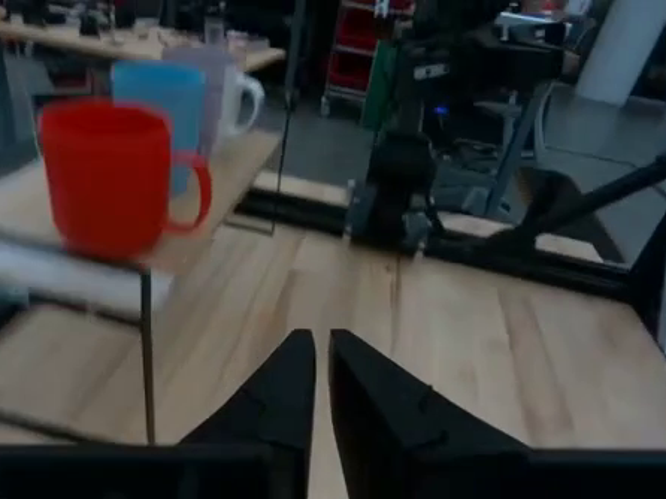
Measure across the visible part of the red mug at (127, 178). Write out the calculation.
Physical size ≈ 10.9 cm
Endpoints: (114, 104), (141, 251)
Size in the image = √((141 − 114)² + (251 − 104)²) = 149 px
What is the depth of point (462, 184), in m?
2.475
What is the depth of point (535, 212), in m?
0.696
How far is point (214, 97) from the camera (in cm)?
48.5
